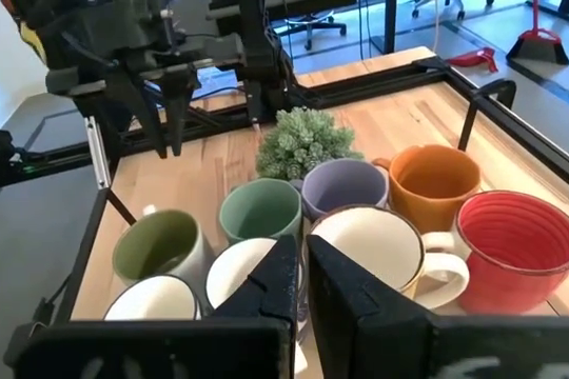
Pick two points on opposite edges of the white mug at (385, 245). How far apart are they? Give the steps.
True span ≈ 12.6 cm
Edges: (332, 213), (461, 292)
Apparent span = √((461 - 332)² + (292 - 213)²) = 151 px
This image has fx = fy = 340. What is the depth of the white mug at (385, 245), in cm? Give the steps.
Distance = focal length × true span / apparent span = 340 × 12.6 / 151 = 28.4 cm
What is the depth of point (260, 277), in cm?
7.5
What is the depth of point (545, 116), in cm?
188.3
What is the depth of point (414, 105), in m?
0.685
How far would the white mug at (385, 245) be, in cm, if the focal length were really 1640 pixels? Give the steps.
Distance = focal length × true span / apparent span = 1640 × 12.6 / 151 = 136.8 cm
